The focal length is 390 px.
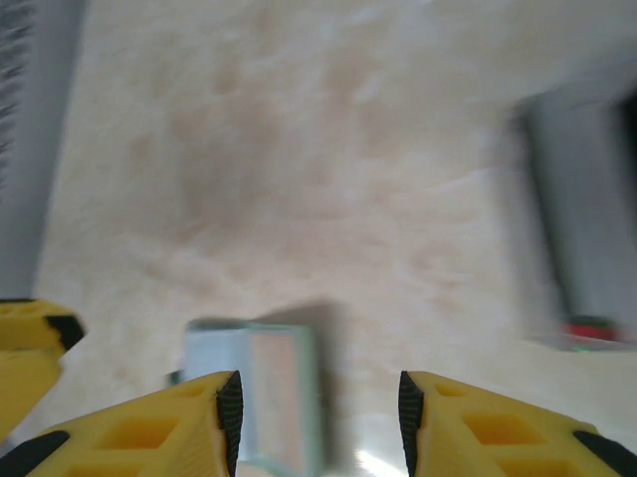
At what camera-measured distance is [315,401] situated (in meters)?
0.257

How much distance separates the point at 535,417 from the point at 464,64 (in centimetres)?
21.4

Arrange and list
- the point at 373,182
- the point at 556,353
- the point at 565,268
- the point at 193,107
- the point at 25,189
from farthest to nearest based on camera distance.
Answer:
the point at 25,189 > the point at 193,107 > the point at 373,182 > the point at 556,353 > the point at 565,268

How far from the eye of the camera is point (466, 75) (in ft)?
0.738

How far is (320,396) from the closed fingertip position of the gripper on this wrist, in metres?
0.180

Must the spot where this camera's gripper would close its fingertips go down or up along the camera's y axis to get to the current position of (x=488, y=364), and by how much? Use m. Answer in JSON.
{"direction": "down", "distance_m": 0.028}

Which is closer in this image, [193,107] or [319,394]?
[319,394]

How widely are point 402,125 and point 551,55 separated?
0.085m

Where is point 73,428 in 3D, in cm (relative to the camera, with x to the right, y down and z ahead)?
(-4.2, 3.2, 6.6)

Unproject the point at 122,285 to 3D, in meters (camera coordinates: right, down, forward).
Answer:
(-0.212, 0.047, 0.422)

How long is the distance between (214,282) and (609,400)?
27.4cm

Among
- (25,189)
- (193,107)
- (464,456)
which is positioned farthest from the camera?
(25,189)

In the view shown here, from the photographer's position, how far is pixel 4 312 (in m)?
0.209

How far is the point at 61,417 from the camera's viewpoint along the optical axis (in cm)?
48.2

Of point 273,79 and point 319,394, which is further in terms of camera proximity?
point 273,79

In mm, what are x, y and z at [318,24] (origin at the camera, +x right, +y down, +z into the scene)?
(0, -166, 294)

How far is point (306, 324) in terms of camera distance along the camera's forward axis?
0.274 metres

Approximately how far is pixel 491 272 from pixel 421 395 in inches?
5.87

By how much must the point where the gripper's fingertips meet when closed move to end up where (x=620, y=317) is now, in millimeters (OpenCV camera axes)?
(98, -11, 34)

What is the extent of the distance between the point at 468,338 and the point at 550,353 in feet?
0.128

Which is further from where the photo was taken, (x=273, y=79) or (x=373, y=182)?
(x=273, y=79)

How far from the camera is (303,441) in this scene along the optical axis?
0.860ft

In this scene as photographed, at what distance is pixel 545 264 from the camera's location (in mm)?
192

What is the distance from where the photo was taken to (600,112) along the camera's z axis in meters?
0.137

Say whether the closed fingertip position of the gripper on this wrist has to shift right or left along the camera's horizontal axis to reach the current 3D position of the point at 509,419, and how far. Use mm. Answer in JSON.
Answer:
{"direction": "right", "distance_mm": 34}

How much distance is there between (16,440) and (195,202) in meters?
0.481

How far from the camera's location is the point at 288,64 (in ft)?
1.015
